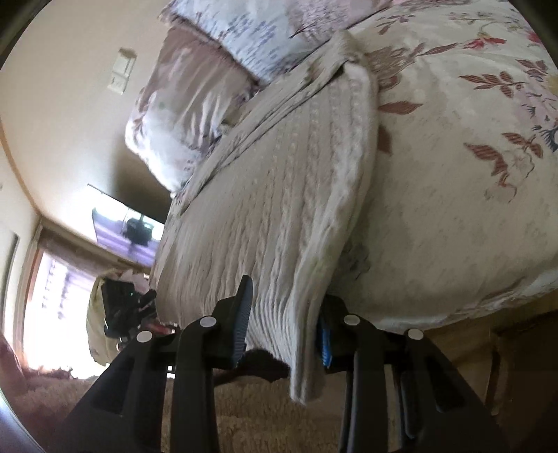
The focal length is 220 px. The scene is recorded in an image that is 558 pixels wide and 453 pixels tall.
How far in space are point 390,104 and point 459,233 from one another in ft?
0.391

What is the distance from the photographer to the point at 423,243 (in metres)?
0.096

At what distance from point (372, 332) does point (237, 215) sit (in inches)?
8.07

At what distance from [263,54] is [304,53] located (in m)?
0.088

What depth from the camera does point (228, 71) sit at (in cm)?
41.0

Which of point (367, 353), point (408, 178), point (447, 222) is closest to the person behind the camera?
point (367, 353)

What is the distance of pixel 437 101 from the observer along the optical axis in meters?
0.104

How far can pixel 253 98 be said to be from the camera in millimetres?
426

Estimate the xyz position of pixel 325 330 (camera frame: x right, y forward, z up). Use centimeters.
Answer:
(1.8, 7.6, -4.0)

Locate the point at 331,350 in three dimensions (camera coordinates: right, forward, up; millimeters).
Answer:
(19, 67, -43)

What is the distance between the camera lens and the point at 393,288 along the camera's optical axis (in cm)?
10.0

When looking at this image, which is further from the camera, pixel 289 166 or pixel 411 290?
pixel 289 166

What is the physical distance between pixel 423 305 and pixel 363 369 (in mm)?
60

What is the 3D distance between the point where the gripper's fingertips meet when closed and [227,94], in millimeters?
484

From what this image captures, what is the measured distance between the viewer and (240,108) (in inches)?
17.98

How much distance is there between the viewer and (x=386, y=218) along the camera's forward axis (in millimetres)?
116

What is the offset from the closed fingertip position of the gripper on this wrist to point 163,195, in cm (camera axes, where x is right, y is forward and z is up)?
(-63.2, 91.7, 21.7)

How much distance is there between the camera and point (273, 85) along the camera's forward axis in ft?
1.185

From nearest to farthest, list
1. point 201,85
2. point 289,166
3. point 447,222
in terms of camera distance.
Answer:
point 447,222 → point 289,166 → point 201,85

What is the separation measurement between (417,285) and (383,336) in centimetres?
3.9

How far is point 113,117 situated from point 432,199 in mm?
1000

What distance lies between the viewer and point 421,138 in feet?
0.364

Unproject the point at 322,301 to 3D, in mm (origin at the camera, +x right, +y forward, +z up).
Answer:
(20, 94, -34)

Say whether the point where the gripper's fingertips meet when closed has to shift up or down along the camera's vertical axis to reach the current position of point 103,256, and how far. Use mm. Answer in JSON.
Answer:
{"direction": "down", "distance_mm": 313}

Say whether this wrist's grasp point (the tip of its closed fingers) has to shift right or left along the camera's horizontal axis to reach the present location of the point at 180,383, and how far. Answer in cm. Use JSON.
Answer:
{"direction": "left", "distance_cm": 3.1}

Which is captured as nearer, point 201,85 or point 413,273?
point 413,273

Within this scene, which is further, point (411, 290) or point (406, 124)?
point (406, 124)
